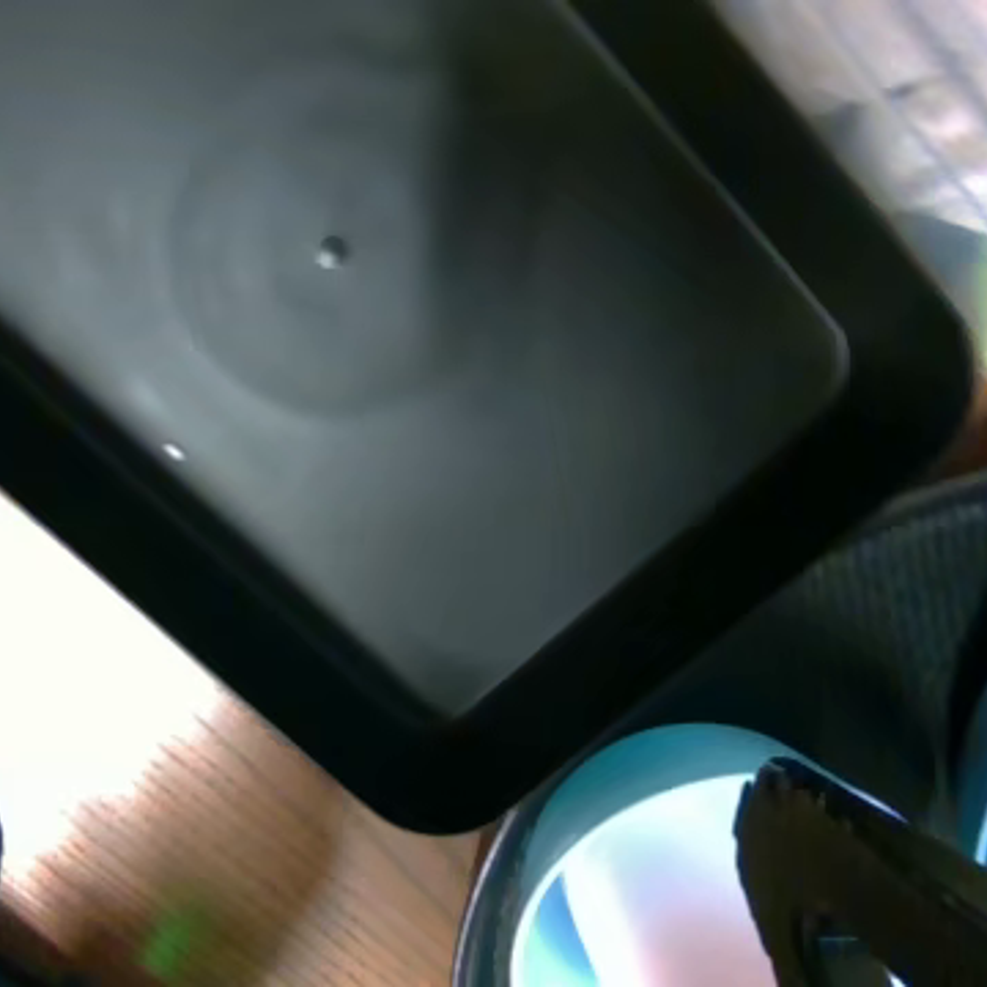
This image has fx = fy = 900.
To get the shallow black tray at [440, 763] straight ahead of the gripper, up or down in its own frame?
down
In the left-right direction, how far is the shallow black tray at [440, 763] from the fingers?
2.1 cm right
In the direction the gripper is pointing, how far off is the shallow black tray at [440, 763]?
13.1 cm
